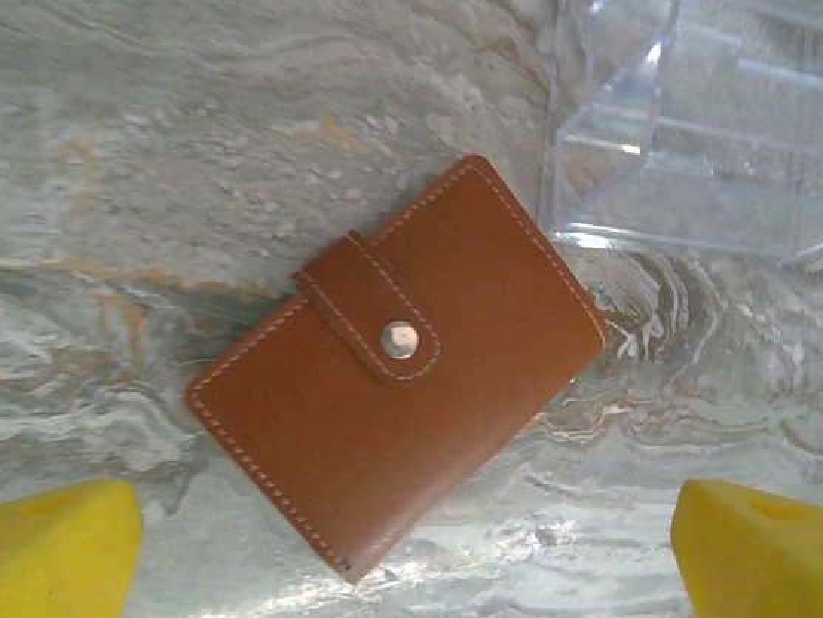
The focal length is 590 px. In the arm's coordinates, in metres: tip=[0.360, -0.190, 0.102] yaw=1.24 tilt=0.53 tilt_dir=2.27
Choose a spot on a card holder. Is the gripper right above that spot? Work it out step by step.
Card holder: at (397, 361)
Where the gripper would land: (338, 429)
Gap right in the picture ≈ 0.014 m
Gap up in the picture ≈ 0.018 m
Picture right, in the arm's axes = (cos(yaw), sin(yaw)) = (cos(1.24), sin(1.24)) = (0.325, 0.946)
Picture up, in the arm's axes = (-sin(yaw), cos(yaw)) = (-0.946, 0.325)
Move = gap right · picture right + gap up · picture up = 0.014 · (0.325, 0.946) + 0.018 · (-0.946, 0.325) = (-0.012, 0.019) m
New position = tip + move = (0.360, -0.190) + (-0.012, 0.019) = (0.348, -0.171) m
Distance to move = √((-0.012)² + 0.019²) = 0.022 m
Lined up (within 0.02 m)? 0.022 ≥ 0.02, so no
